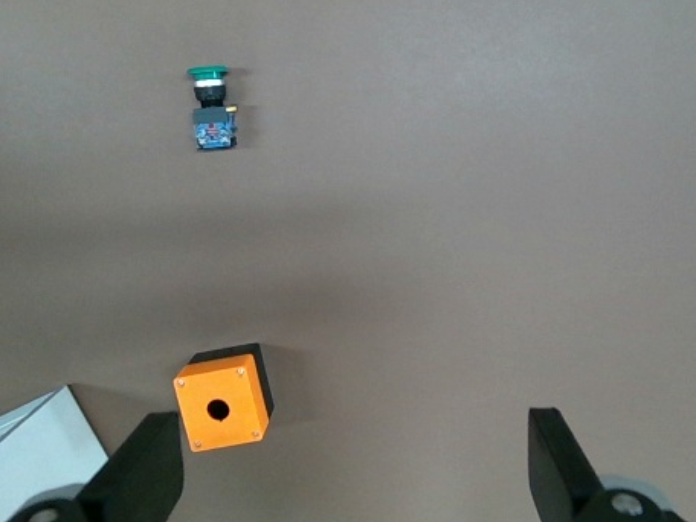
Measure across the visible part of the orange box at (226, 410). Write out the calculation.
Actual size: about 9.4 cm
Endpoints: (215, 351), (233, 444)
Size in pixels = sqrt((233 - 215)^2 + (444 - 351)^2) = 95 px
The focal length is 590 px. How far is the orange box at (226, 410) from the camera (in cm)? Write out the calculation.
Distance from the camera = focal length * actual size / size in pixels = 590 * 9.4 / 95 = 58.4 cm
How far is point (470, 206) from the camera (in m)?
0.606
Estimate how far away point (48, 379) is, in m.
0.630
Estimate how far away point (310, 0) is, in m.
0.574
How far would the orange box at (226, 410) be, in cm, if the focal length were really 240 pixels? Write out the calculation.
Distance from the camera = focal length * actual size / size in pixels = 240 * 9.4 / 95 = 23.7 cm
